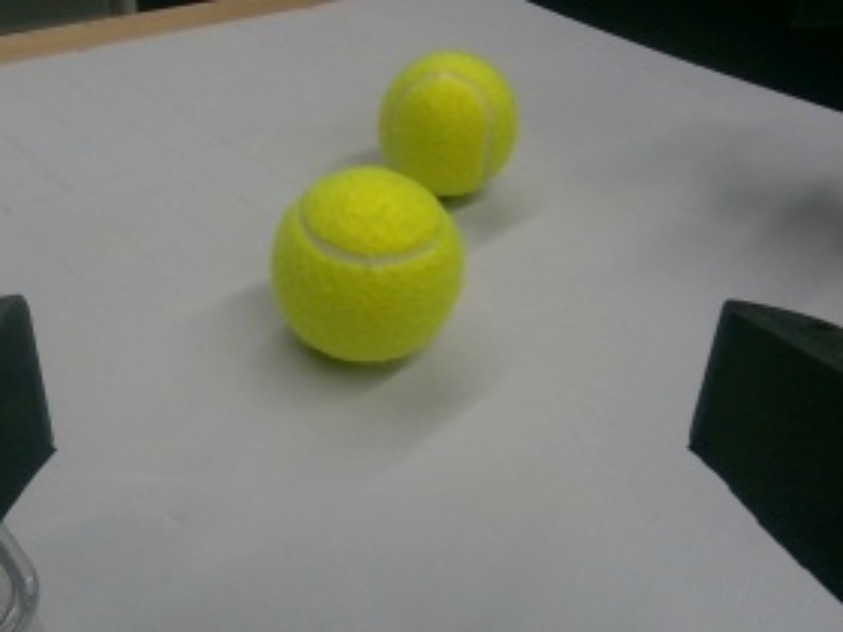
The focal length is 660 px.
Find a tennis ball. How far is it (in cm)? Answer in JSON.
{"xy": [368, 248], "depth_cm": 20.1}
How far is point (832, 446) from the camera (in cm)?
7.0
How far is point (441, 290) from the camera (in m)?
0.21
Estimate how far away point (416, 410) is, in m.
0.23
